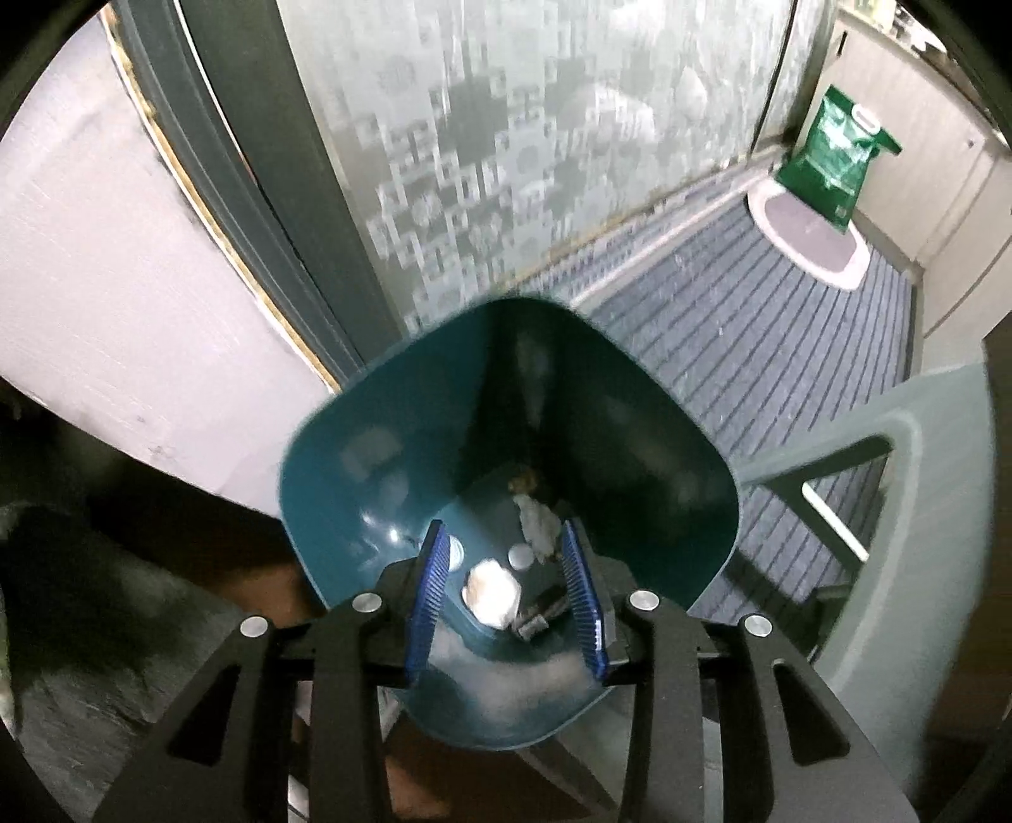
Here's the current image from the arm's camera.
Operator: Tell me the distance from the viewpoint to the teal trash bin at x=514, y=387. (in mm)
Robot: 328mm.
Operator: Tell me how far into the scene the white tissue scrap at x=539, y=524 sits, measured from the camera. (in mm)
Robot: 445mm.
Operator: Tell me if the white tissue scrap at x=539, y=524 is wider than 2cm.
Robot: Yes.
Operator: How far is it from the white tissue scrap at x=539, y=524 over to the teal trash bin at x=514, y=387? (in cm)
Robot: 19.1cm.
